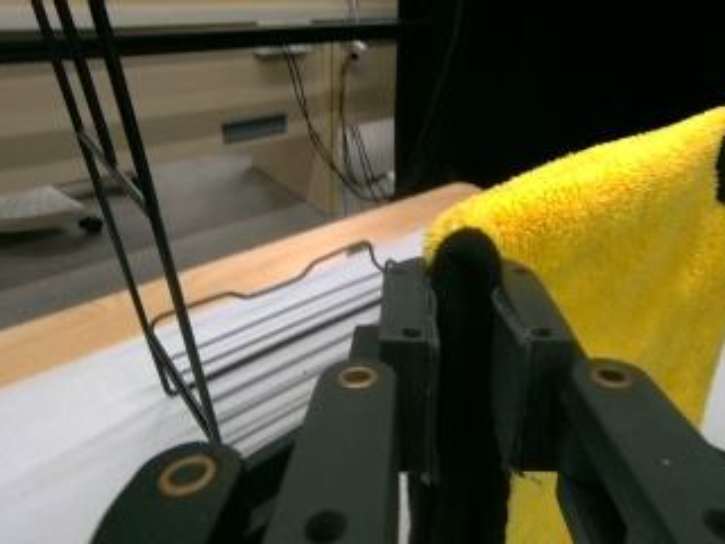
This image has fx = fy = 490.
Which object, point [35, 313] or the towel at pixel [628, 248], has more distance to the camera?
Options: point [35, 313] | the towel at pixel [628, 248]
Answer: point [35, 313]
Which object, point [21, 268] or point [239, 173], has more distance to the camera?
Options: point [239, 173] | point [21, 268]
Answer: point [239, 173]
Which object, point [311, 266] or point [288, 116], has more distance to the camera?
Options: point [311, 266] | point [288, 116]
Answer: point [288, 116]
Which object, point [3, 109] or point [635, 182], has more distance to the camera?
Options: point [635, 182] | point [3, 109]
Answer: point [3, 109]
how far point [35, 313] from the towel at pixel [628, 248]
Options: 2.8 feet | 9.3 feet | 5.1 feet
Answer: 5.1 feet
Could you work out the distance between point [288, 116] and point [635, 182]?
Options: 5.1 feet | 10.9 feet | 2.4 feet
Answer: 5.1 feet
